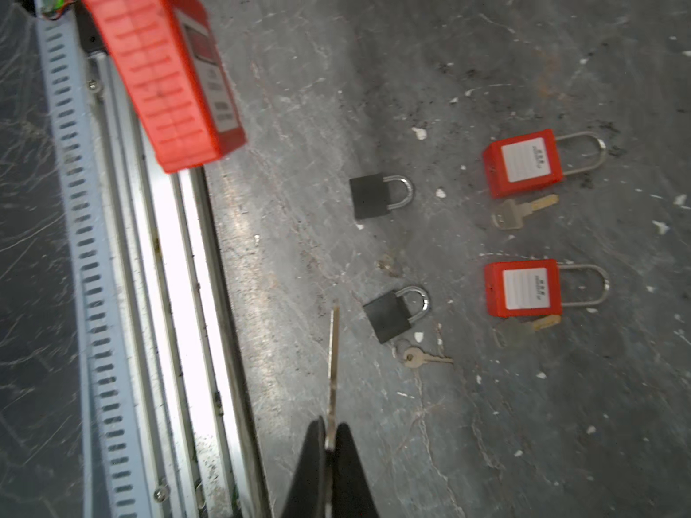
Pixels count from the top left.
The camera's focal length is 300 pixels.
so where's the white paper label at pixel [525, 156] relative to the camera? x, y, z please, in m, axes x right, y down, z forward.
Answer: (0.150, -0.078, 0.227)
Give the position of the key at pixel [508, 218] in the camera frame (x right, y down, z forward), in m.
Answer: (0.146, -0.036, 0.243)
